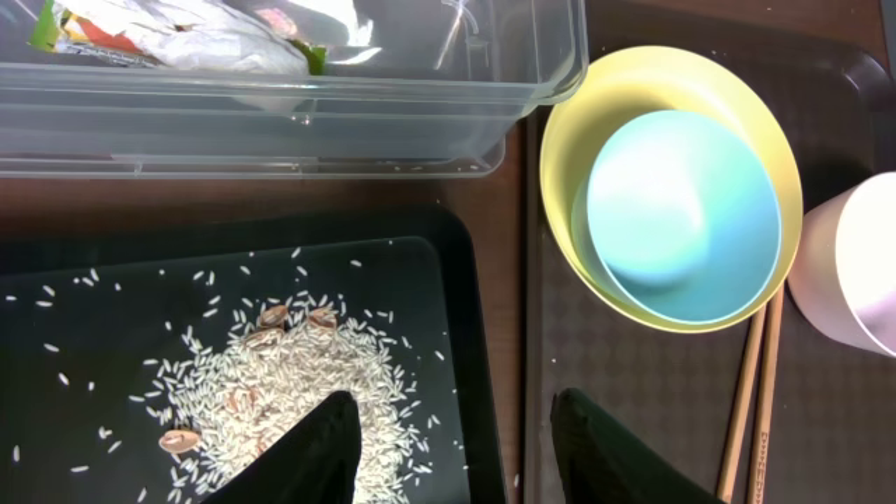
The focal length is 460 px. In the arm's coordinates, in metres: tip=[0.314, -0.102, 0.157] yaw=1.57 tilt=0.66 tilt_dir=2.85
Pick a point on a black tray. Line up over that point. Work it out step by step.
Black tray: pixel (412, 280)
Where the gripper would land: (385, 362)
Error right in the picture ≈ 0.014 m
Error up in the picture ≈ 0.046 m
Picture right, in the arm's axes = (cos(yaw), sin(yaw)) = (cos(1.57), sin(1.57)) = (0.001, 1.000)
Picture up, in the arm's axes = (-sin(yaw), cos(yaw)) = (-1.000, 0.001)
Move = error right · picture right + error up · picture up = 0.014 · (0.001, 1.000) + 0.046 · (-1.000, 0.001) = (-0.046, 0.014) m
Goal = tip + move = (0.314, -0.102) + (-0.046, 0.014) = (0.268, -0.088) m
Distance to move = √((-0.046)² + 0.014²) = 0.048 m
Lined up to begin with (within 0.02 m)? 0.048 ≥ 0.02, so no
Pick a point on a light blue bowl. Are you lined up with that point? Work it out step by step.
Light blue bowl: pixel (682, 210)
Where the gripper would land: (385, 362)
Error right in the picture ≈ 0.191 m
Error up in the picture ≈ 0.097 m
Picture right, in the arm's axes = (cos(yaw), sin(yaw)) = (cos(1.57), sin(1.57)) = (0.001, 1.000)
Picture up, in the arm's axes = (-sin(yaw), cos(yaw)) = (-1.000, 0.001)
Move = error right · picture right + error up · picture up = 0.191 · (0.001, 1.000) + 0.097 · (-1.000, 0.001) = (-0.097, 0.191) m
Goal = tip + move = (0.314, -0.102) + (-0.097, 0.191) = (0.217, 0.089) m
Distance to move = √((-0.097)² + 0.191²) = 0.214 m
Lined up (within 0.02 m)? 0.214 ≥ 0.02, so no
